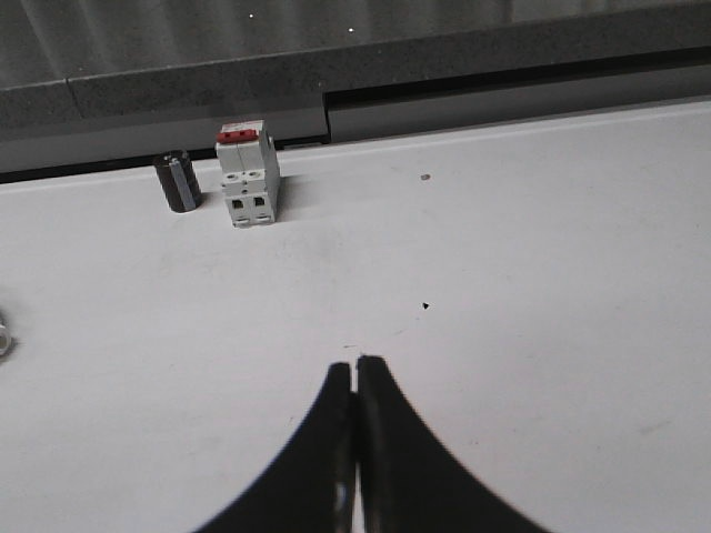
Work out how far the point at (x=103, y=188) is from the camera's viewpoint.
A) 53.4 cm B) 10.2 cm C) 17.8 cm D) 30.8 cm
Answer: A
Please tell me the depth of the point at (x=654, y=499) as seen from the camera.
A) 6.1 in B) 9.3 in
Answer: B
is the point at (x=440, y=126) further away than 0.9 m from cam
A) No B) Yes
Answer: A
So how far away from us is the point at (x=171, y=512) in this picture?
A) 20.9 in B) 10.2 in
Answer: B
